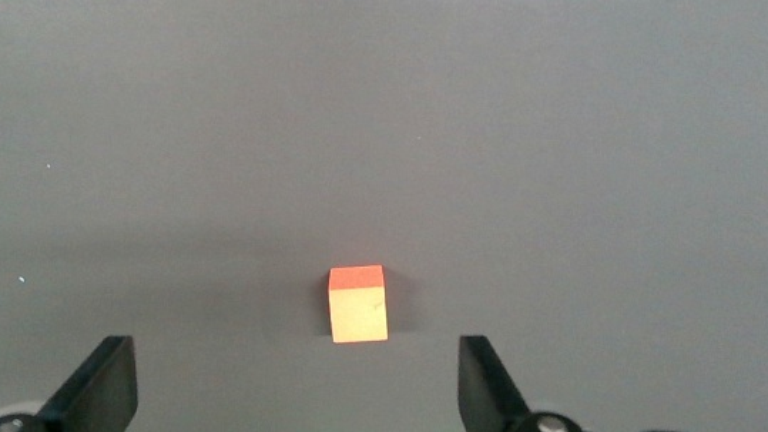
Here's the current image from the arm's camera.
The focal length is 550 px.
Prompt: Determine whether the orange block is narrower than 4 centimetres.
Options: No | Yes
Response: No

Prompt: How long is the orange block in reality?
Options: 38.7 centimetres | 17.9 centimetres | 8.3 centimetres
Response: 8.3 centimetres

